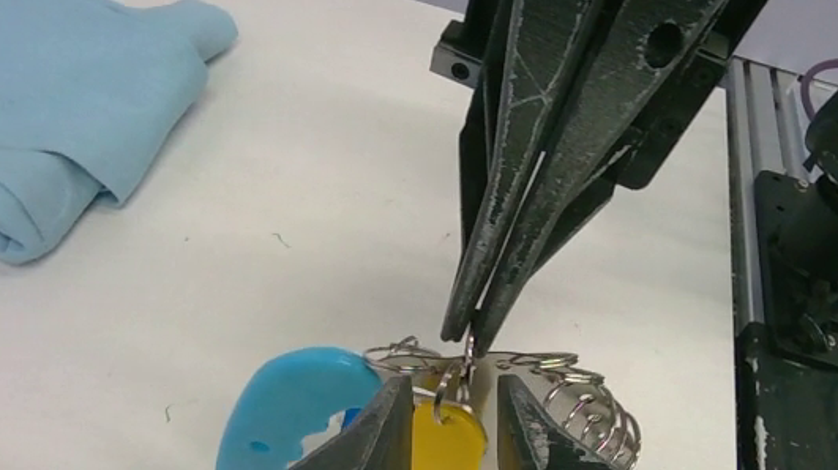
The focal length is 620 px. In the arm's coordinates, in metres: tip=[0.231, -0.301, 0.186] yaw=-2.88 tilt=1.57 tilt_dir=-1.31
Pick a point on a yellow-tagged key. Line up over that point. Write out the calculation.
Yellow-tagged key: pixel (447, 451)
Spot straight below the gripper: (446, 423)
Gap right in the image ~ 0.001 m
Gap up in the image ~ -0.003 m
Image right, in the arm's axes = (cos(yaw), sin(yaw)) = (cos(-2.88), sin(-2.88)) = (-0.966, -0.259)
Image up, in the arm's axes = (-sin(yaw), cos(yaw)) = (0.259, -0.966)
Move = gap right * image right + gap up * image up = 0.001 * (-0.966, -0.259) + (-0.003) * (0.259, -0.966) = (-0.002, 0.003) m
New position = tip + move = (0.231, -0.301) + (-0.002, 0.003) = (0.229, -0.298) m
Length of the move = sqrt((-0.002)**2 + 0.003**2) = 0.004 m
Already lined up (within 0.02 m)? 0.004 < 0.02, so yes
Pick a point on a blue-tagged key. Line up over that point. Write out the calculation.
Blue-tagged key: pixel (289, 402)
Spot straight below the gripper: (446, 423)
Gap right in the image ~ -0.044 m
Gap up in the image ~ 0.012 m
Image right, in the arm's axes = (cos(yaw), sin(yaw)) = (cos(-2.88), sin(-2.88)) = (-0.966, -0.259)
Image up, in the arm's axes = (-sin(yaw), cos(yaw)) = (0.259, -0.966)
Move = gap right * image right + gap up * image up = -0.044 * (-0.966, -0.259) + 0.012 * (0.259, -0.966) = (0.046, 0.000) m
New position = tip + move = (0.231, -0.301) + (0.046, 0.000) = (0.277, -0.301) m
Length of the move = sqrt(0.046**2 + 0.000**2) = 0.046 m
Already lined up (within 0.02 m)? 0.046 >= 0.02, so no
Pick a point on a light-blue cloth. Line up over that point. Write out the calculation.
Light-blue cloth: pixel (71, 81)
Spot straight below the gripper: (446, 423)
Gap right in the image ~ -0.242 m
Gap up in the image ~ 0.295 m
Image right, in the arm's axes = (cos(yaw), sin(yaw)) = (cos(-2.88), sin(-2.88)) = (-0.966, -0.259)
Image up, in the arm's axes = (-sin(yaw), cos(yaw)) = (0.259, -0.966)
Move = gap right * image right + gap up * image up = -0.242 * (-0.966, -0.259) + 0.295 * (0.259, -0.966) = (0.310, -0.222) m
New position = tip + move = (0.231, -0.301) + (0.310, -0.222) = (0.541, -0.523) m
Length of the move = sqrt(0.310**2 + (-0.222)**2) = 0.381 m
Already lined up (within 0.02 m)? 0.381 >= 0.02, so no
